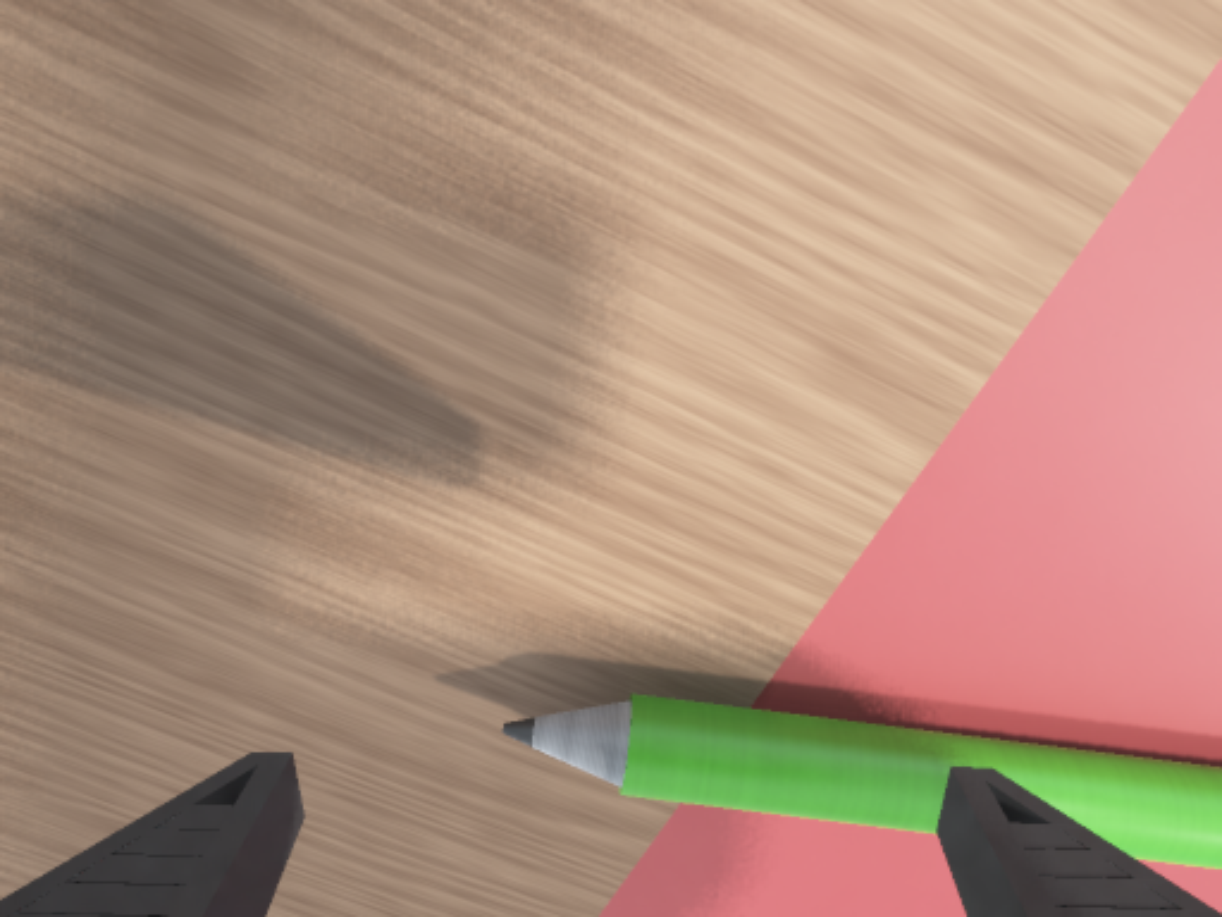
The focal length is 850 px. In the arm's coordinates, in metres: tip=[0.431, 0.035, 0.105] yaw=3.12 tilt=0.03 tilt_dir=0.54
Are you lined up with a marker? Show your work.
Marker: pixel (874, 772)
Where the gripper would land: (629, 575)
Offset right in the picture ≈ 0.038 m
Offset up in the picture ≈ -0.026 m
Picture right, in the arm's axes = (cos(yaw), sin(yaw)) = (cos(3.12), sin(3.12)) = (-1.000, 0.022)
Picture up, in the arm's axes = (-sin(yaw), cos(yaw)) = (-0.022, -1.000)
Move = offset right * picture right + offset up * picture up = 0.038 * (-1.000, 0.022) + (-0.026) * (-0.022, -1.000) = (-0.037, 0.027) m
Goal = tip + move = (0.431, 0.035) + (-0.037, 0.027) = (0.394, 0.062) m
Distance to move = sqrt((-0.037)^2 + 0.027^2) = 0.046 m
Lined up (within 0.02 m)? 0.046 >= 0.02, so no
